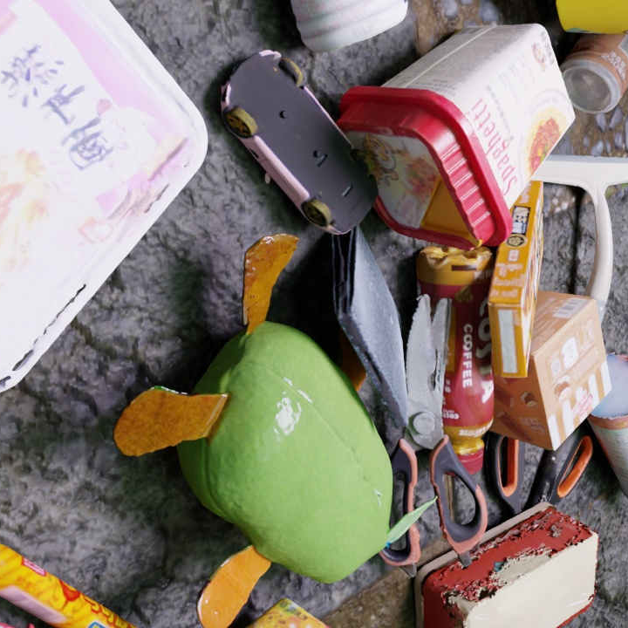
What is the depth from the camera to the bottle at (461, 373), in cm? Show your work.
Edges: (474, 249), (472, 473)
Actual span across the view ≈ 17.2 cm
Span in the image = sqrt((474 - 472)^2 + (473 - 249)^2) = 224 px
Focal length ≈ 800 px
Depth = focal length * actual span / span in the image = 800 * 17.2 / 224 = 61.4 cm
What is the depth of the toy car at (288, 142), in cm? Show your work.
Edges: (240, 63), (354, 228)
Actual span across the view ≈ 12.4 cm
Span in the image = sqrt((354 - 240)^2 + (228 - 63)^2) = 201 px
Depth = focal length * actual span / span in the image = 800 * 12.4 / 201 = 49.4 cm
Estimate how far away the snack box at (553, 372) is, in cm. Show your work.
Edges: (595, 300), (520, 440)
Actual span across the view ≈ 13.4 cm
Span in the image = sqrt((595 - 520)^2 + (440 - 300)^2) = 159 px
Depth = focal length * actual span / span in the image = 800 * 13.4 / 159 = 67.4 cm
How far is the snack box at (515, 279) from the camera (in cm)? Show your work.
Edges: (526, 186), (503, 377)
Actual span across the view ≈ 14.7 cm
Span in the image = sqrt((526 - 503)^2 + (377 - 186)^2) = 192 px
Depth = focal length * actual span / span in the image = 800 * 14.7 / 192 = 61.2 cm
